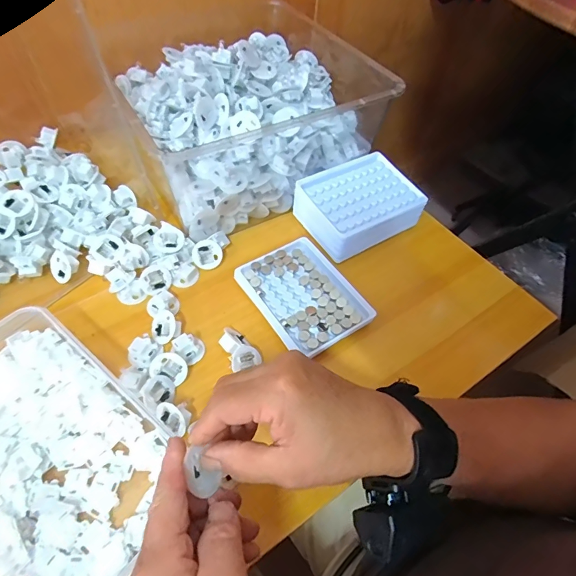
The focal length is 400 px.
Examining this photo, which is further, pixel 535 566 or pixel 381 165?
pixel 381 165

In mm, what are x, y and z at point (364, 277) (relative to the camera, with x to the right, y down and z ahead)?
(91, -12, 479)

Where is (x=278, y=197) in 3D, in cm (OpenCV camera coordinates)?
(-1.2, -11.1, 48.9)

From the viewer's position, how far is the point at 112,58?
1.770ft

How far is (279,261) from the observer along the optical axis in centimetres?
45.0

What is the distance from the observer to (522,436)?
28.0 cm

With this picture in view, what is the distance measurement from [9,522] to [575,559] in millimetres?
357

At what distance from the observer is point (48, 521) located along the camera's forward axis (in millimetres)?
300

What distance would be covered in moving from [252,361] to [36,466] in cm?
19.1

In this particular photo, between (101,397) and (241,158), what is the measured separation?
0.927 ft

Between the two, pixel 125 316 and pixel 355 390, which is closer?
pixel 355 390

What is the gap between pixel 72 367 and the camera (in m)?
0.36

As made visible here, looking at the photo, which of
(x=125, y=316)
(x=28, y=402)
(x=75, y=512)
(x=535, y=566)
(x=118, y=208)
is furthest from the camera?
(x=118, y=208)

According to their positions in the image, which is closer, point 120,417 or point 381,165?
point 120,417

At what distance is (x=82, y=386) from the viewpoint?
0.35 metres

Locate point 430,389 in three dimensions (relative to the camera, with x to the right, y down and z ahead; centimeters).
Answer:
(13.9, 9.9, 39.5)

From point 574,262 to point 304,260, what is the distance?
1.745ft

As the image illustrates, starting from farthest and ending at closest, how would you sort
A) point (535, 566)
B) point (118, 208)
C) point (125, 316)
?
1. point (118, 208)
2. point (125, 316)
3. point (535, 566)

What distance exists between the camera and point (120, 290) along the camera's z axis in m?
0.42

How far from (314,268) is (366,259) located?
83 millimetres

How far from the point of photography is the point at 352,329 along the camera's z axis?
40.4 centimetres

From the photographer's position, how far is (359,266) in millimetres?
489

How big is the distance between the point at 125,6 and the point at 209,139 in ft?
0.80
